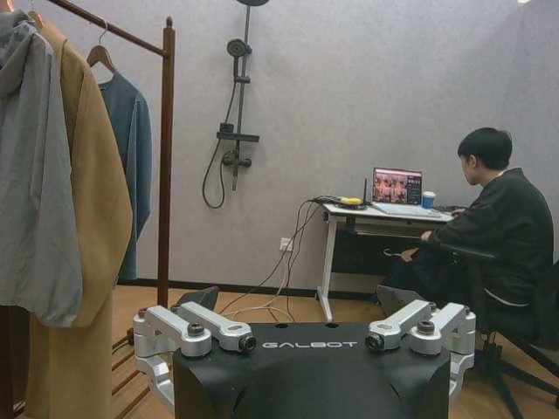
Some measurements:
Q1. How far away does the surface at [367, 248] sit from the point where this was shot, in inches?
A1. ~90.2in.

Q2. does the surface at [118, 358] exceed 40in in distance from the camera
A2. Yep.

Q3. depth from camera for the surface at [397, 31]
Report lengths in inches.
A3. ~88.3in.

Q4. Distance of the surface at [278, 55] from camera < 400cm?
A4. Yep.

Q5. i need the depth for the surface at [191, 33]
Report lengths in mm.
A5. ~2166mm.

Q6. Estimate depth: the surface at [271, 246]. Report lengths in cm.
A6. ~244.9cm.

